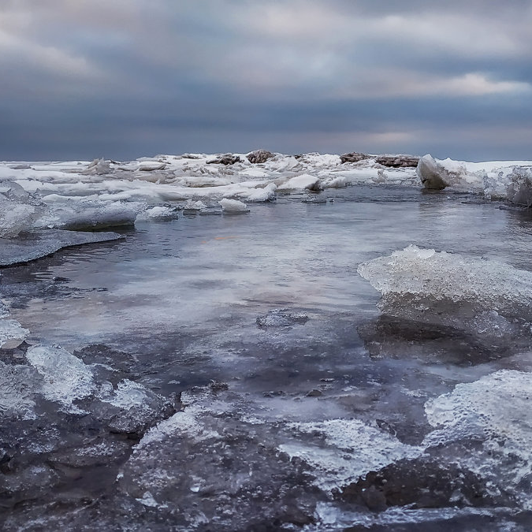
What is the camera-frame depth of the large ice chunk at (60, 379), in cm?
166.1
